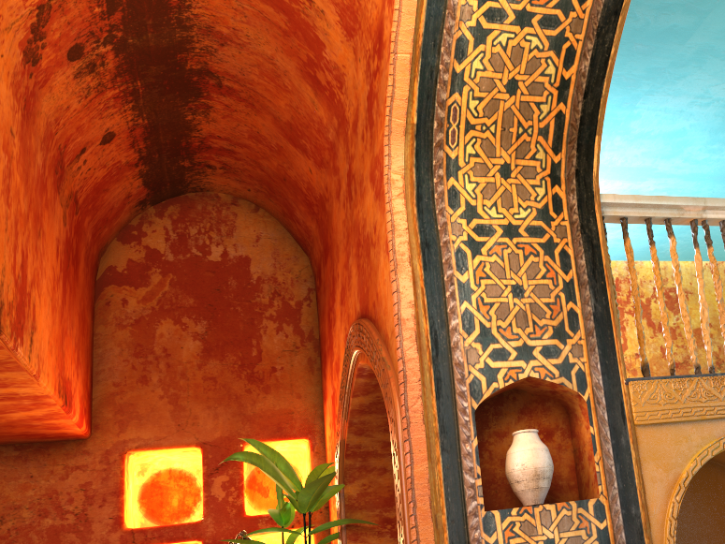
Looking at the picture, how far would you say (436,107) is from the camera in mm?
4320

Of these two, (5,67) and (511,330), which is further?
(5,67)

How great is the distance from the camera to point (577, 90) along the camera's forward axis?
439cm

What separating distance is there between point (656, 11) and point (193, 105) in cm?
408

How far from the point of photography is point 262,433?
26.6ft

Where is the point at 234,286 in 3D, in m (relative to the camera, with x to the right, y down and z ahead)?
(-1.25, 0.17, 8.65)

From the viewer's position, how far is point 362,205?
18.6 ft

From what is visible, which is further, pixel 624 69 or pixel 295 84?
pixel 295 84

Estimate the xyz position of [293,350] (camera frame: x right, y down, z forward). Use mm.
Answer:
(-670, 810, 8474)

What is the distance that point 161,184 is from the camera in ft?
28.1

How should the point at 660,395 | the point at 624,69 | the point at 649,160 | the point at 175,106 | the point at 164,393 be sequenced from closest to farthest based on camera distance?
1. the point at 660,395
2. the point at 624,69
3. the point at 649,160
4. the point at 175,106
5. the point at 164,393

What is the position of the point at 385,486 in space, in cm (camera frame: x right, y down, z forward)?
(22, 183, 683)

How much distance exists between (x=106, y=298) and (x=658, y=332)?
19.6 feet

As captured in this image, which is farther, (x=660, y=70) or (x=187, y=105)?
(x=187, y=105)

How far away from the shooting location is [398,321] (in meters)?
4.09

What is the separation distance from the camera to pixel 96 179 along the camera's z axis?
7.58 metres

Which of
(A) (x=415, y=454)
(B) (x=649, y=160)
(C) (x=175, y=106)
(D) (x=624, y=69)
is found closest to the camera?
(A) (x=415, y=454)

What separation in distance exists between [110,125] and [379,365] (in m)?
3.58

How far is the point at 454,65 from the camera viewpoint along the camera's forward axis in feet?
14.0

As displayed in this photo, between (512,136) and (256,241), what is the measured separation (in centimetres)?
484

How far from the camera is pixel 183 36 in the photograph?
6.67m

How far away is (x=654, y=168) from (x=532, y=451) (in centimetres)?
417

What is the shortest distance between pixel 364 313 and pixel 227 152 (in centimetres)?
320
